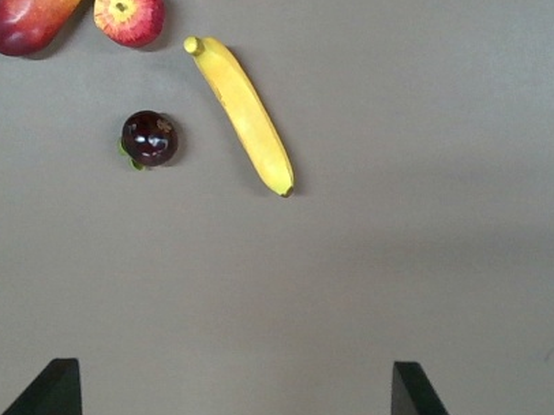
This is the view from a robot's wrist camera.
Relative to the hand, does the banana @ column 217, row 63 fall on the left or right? left
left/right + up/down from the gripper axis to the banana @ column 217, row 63 left by 4.3 centimetres / up by 15.6 centimetres
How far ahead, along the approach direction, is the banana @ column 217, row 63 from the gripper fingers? approximately 38.7 centimetres
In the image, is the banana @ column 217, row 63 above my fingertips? yes
